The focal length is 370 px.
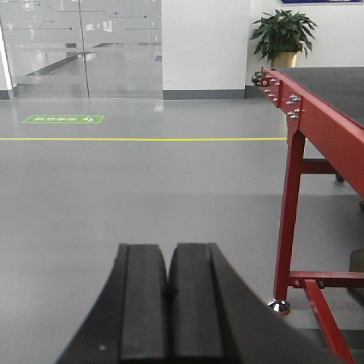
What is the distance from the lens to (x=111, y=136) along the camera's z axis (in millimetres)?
3034

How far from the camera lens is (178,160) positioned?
257.6cm

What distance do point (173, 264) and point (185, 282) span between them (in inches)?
0.49

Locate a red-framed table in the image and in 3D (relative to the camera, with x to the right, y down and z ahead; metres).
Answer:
(334,129), at (0.345, -0.120, 0.870)

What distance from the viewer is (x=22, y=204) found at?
202.2 centimetres

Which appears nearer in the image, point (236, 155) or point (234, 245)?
point (234, 245)

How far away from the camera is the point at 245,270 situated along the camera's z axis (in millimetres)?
1552

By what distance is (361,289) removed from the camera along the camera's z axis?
4.745 ft

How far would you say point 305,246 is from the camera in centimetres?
170.1

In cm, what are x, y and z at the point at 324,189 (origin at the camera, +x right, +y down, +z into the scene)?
(81.6, 4.0, 219.5)

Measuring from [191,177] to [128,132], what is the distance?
1.02 meters

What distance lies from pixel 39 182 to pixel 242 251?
1.32 meters

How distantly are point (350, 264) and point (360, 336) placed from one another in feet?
1.11

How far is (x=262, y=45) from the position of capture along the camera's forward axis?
3932 millimetres

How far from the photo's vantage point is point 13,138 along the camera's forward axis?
2.99m

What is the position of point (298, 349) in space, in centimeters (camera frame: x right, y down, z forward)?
(2.3, 3.3, 7.8)

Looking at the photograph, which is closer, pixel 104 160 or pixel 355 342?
pixel 355 342

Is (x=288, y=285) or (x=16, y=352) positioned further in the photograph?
(x=288, y=285)
